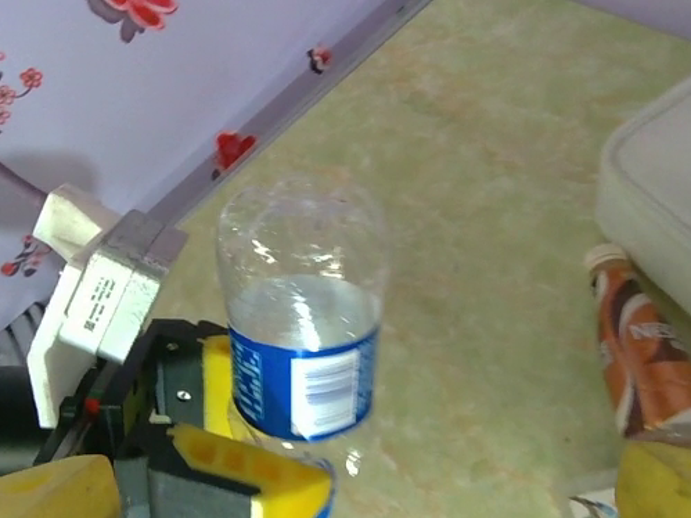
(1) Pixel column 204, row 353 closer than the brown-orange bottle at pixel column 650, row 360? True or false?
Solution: True
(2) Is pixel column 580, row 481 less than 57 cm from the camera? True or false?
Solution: True
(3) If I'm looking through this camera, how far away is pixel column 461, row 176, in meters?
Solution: 0.563
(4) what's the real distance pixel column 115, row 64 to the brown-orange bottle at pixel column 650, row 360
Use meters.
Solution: 0.591
